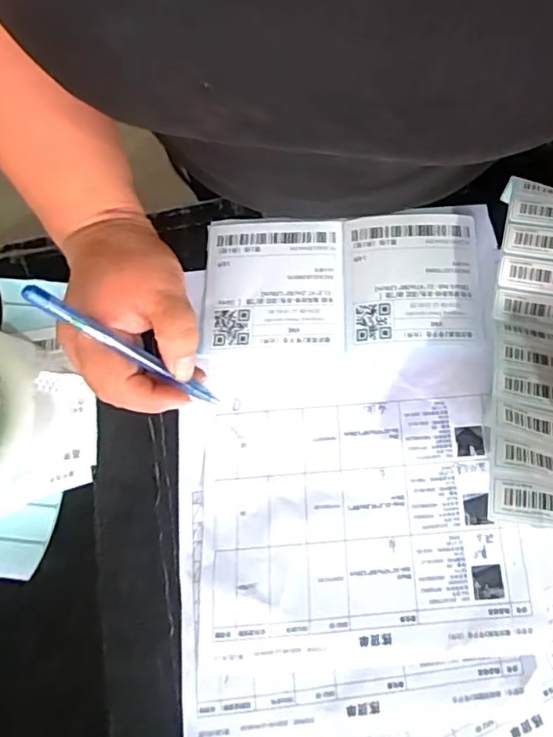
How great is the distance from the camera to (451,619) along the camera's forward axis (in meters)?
0.354

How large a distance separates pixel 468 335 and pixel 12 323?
12.86 inches

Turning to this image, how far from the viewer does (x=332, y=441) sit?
1.260 feet

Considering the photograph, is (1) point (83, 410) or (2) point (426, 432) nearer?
(2) point (426, 432)

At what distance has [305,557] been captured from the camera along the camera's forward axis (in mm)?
375

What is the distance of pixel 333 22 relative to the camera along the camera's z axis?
0.555 feet

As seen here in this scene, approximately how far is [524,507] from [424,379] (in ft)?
0.408

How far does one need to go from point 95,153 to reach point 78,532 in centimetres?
24.1

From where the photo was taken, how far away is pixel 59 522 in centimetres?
41.3

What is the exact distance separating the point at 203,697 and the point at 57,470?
167mm

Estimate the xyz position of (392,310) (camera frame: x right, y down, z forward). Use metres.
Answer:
(0.084, -0.044, 0.382)

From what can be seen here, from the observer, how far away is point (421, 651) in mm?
355

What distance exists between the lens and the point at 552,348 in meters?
0.319

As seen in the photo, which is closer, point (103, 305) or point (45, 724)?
point (103, 305)

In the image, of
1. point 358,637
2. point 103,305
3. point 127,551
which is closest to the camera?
point 103,305

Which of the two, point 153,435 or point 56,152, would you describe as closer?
point 56,152

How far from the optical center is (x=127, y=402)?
33.9 centimetres

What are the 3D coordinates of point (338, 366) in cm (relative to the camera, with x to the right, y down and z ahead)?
(4.7, -0.6, 39.3)

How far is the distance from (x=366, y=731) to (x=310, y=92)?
0.350 m

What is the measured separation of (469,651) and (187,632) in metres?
0.170

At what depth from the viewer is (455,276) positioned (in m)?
0.380

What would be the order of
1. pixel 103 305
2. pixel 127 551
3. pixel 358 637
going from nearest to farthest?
1. pixel 103 305
2. pixel 358 637
3. pixel 127 551

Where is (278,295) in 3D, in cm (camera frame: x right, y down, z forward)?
(0.5, -5.7, 40.3)
